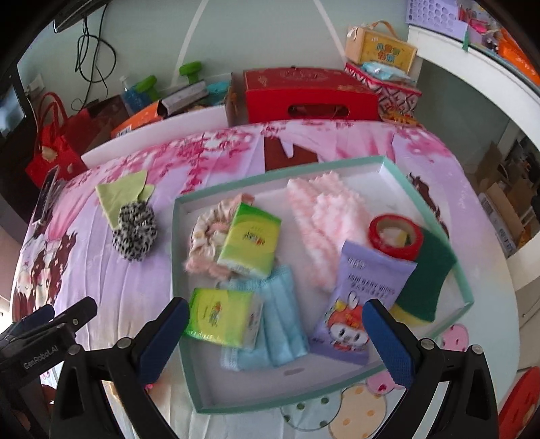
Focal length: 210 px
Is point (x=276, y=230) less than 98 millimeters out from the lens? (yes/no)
No.
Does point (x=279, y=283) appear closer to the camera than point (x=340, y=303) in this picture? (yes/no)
No.
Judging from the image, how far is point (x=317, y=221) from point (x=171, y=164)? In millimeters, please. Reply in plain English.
I get 267 millimeters.
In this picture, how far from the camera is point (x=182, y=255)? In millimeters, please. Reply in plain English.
Around 211 millimeters.
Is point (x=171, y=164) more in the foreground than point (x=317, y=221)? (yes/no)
No.
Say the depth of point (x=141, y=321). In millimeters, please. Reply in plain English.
It's roughly 181 millimeters from the lens.
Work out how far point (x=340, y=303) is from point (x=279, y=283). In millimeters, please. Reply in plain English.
Roughly 60 millimeters in a straight line.
